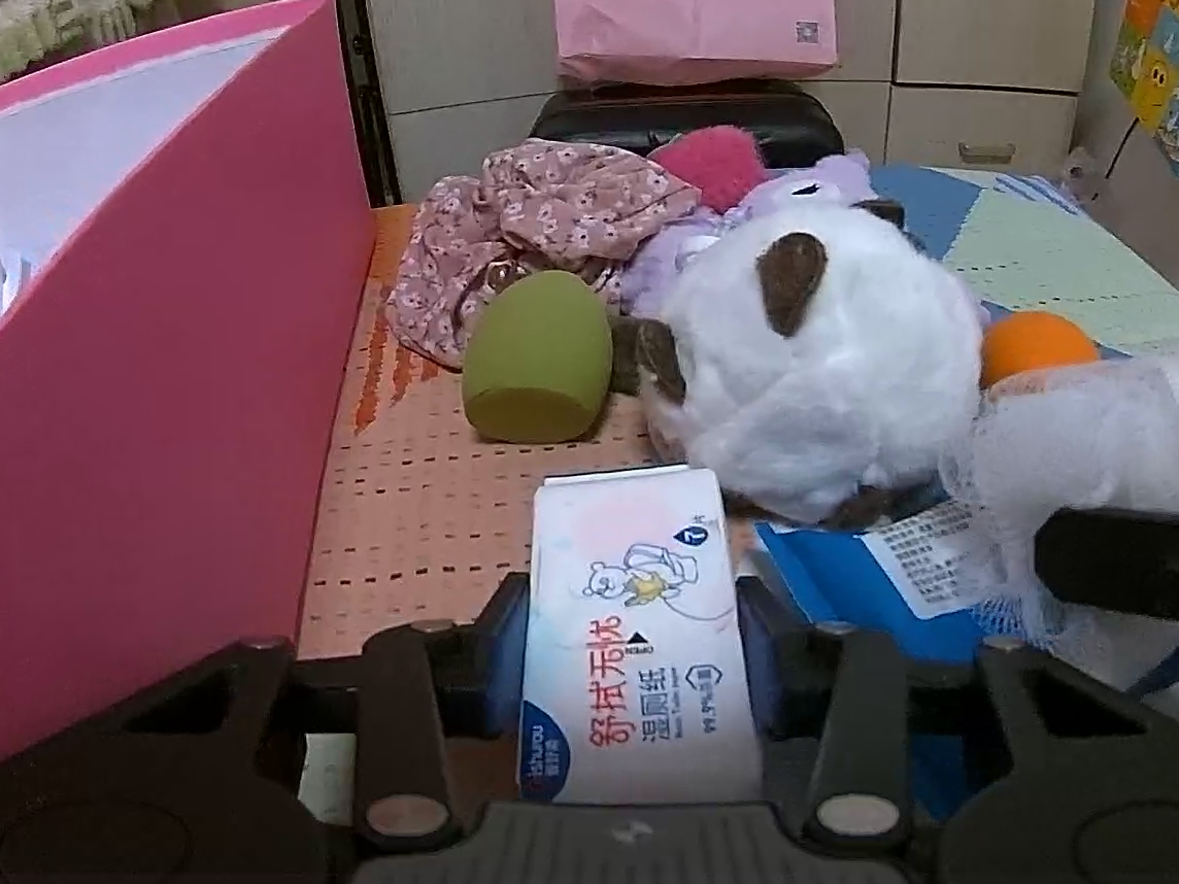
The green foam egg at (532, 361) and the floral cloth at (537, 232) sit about 6.2 centimeters from each other.
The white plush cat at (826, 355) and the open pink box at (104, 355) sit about 13.0 centimeters from each other.
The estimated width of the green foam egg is 4.0 centimeters.
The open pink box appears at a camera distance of 9.5 centimeters.
